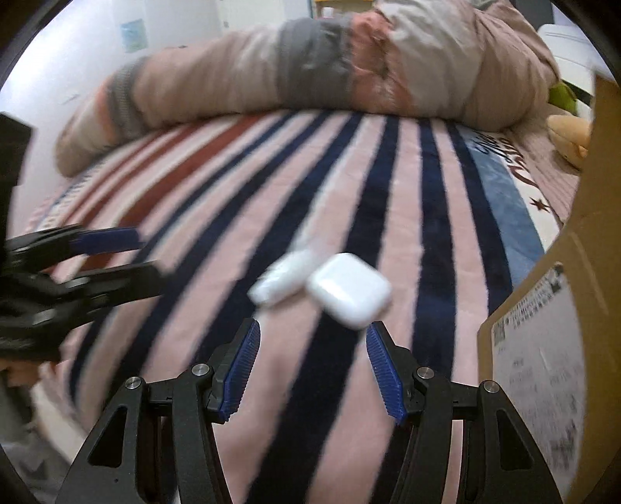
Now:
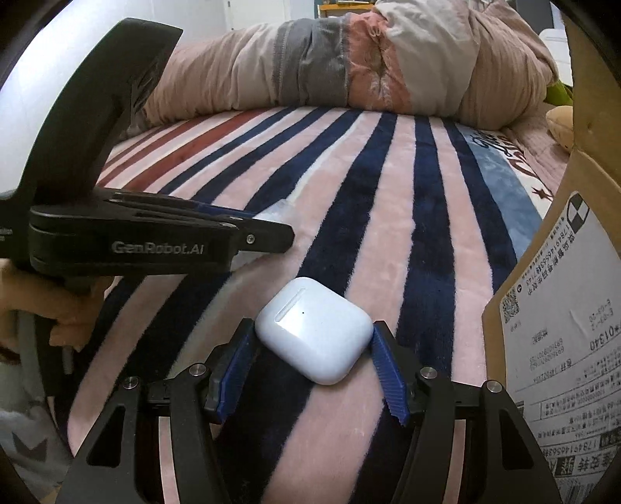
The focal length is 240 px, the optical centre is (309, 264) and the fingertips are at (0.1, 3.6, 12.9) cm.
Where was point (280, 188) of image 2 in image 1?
[297, 210]
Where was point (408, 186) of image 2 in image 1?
[415, 206]
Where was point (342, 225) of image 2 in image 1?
[358, 251]
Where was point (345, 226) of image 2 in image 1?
[361, 252]
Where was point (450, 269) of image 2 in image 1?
[452, 291]
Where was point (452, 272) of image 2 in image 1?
[454, 295]
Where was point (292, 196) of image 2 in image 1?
[310, 221]
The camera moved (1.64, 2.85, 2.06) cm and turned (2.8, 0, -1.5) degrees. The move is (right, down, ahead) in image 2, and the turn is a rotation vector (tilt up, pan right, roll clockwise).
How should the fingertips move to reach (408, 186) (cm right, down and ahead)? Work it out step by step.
Same point in image 1: (415, 206)
Lens distortion: too large to triangulate
Depth by eye ≈ 20.4 cm
Right of the camera ≈ 9.3 cm
Down from the camera ≈ -7.4 cm
From the fingertips = (right, down, depth) − fingertips = (9.3, -7.4, 20.4) − (0.1, 3.6, 12.9) = (9.2, -11.0, 7.5) cm
Between the fingers? no
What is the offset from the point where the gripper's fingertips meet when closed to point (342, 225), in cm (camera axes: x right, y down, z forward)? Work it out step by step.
Same point in image 1: (358, 251)
Lens distortion: small
Corrected for the turn = (358, 251) rotated by (-2.8, 0, 1.5) degrees = (358, 264)
Shift in y = 264 − 225 = 39 px
Pixels from centre = 264 − 264 = 0 px
Depth = (focal length × move down − pixels from centre × move ahead) ÷ shift = (240 × 2.85 − 0 × 2.06) ÷ 39 = (684 − 0) ÷ 39 = 684 ÷ 39 = 17.5 cm
Right of the camera ≈ 2.4 cm
Down from the camera ≈ -3.0 cm
From the fingertips = (right, down, depth) − fingertips = (2.4, -3.0, 17.5) − (0.1, 3.6, 12.9) = (2.3, -6.6, 4.6) cm
Between the fingers? no
